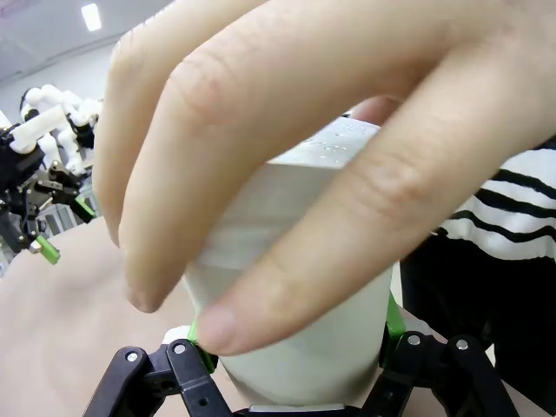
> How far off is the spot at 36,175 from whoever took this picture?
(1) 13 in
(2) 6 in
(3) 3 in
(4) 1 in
1
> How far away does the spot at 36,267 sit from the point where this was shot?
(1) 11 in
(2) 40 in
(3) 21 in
3
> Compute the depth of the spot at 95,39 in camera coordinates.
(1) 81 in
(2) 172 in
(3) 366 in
2
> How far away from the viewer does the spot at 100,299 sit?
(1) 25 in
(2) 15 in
2
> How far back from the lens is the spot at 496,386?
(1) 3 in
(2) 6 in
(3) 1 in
1
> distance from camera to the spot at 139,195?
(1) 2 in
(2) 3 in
2
